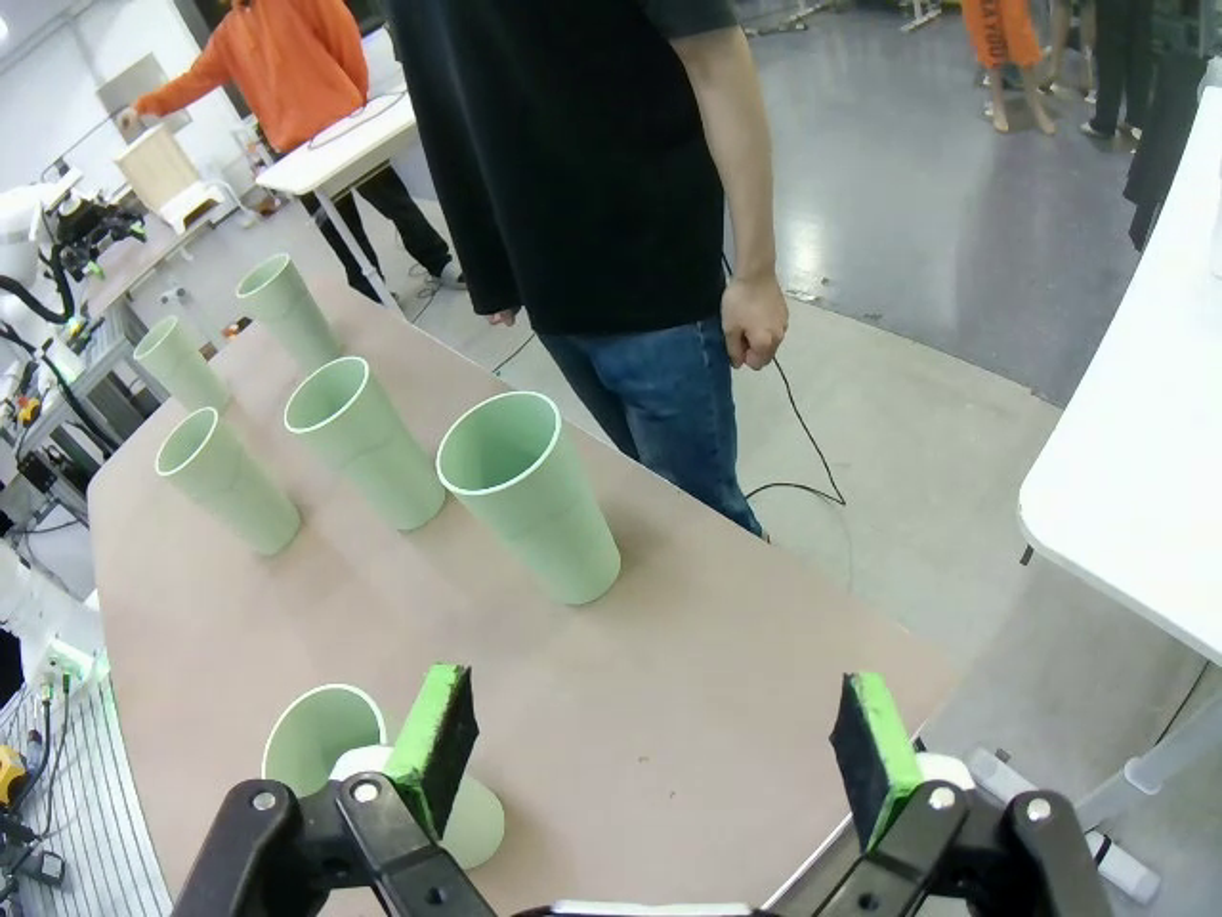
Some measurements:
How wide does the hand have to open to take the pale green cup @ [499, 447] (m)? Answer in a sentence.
The width of the pale green cup @ [499, 447] is 0.07m.

